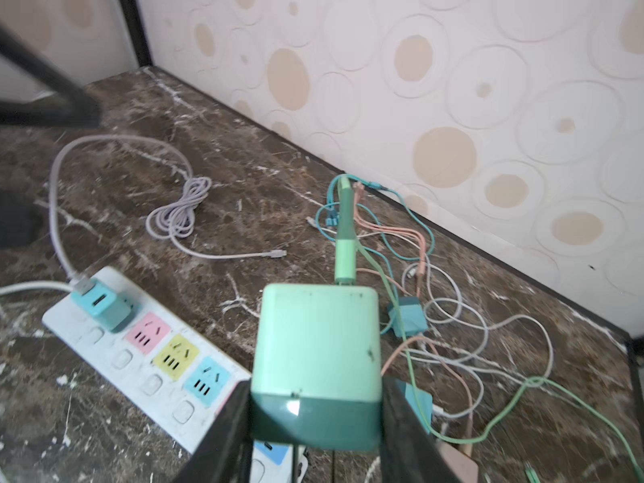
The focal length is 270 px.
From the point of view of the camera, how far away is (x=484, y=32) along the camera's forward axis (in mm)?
353

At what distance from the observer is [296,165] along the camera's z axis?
1.784ft

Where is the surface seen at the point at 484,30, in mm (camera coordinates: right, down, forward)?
(210, -256, 352)

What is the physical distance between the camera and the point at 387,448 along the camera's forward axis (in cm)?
7.8

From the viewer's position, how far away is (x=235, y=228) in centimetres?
42.7

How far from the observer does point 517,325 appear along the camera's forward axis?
420mm

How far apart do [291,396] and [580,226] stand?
53.8 cm

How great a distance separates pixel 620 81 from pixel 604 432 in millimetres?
400

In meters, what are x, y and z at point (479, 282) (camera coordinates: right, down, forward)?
(0.261, 0.063, 0.455)

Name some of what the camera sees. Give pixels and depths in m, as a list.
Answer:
- green plug (316,347): 0.084 m

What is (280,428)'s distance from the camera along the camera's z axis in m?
0.079

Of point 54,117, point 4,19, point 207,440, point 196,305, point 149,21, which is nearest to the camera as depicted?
point 207,440

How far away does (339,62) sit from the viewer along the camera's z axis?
1.551ft

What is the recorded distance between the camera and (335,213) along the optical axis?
47.7 centimetres

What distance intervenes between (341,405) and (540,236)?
532 millimetres

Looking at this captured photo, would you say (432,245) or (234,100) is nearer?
(432,245)

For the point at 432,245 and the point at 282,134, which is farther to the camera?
the point at 282,134

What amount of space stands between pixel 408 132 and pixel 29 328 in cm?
58.4
